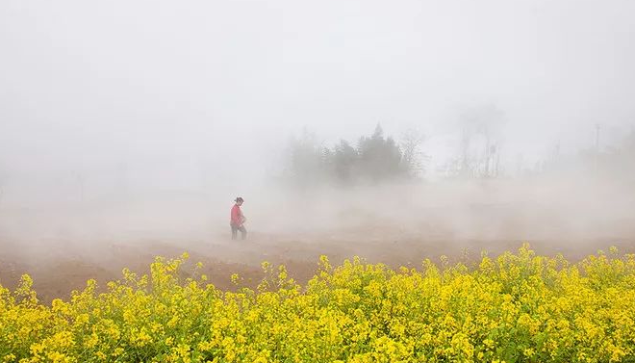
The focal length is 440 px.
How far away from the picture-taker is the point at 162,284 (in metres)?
6.84

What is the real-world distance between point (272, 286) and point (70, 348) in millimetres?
8225

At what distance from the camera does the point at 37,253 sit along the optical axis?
17340 millimetres

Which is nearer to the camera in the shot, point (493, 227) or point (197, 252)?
point (197, 252)

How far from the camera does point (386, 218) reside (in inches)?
1249

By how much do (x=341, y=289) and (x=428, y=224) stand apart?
22.1 meters

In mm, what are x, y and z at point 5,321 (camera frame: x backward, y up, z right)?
(-5266, -1647, -3682)

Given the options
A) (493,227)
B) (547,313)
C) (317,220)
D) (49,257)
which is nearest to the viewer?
(547,313)

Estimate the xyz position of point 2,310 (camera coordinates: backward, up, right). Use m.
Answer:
(-6.06, -1.75, -4.27)

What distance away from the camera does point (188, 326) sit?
18.3 ft

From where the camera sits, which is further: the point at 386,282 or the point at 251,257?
the point at 251,257

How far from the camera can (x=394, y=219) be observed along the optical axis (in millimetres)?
30904

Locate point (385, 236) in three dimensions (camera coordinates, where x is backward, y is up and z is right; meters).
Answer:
(-24.04, -2.99, 3.68)

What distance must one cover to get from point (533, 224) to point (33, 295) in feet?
89.9

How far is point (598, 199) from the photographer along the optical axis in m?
38.9

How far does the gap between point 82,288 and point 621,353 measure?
1222cm

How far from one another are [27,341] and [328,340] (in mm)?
3511

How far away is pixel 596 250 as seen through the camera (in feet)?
59.7

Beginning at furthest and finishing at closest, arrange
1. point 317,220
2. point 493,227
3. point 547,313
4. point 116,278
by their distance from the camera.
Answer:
point 317,220 → point 493,227 → point 116,278 → point 547,313

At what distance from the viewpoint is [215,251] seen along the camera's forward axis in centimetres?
1822

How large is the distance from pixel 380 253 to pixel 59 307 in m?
13.9

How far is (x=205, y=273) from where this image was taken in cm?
1371

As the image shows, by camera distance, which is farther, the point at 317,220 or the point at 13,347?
the point at 317,220
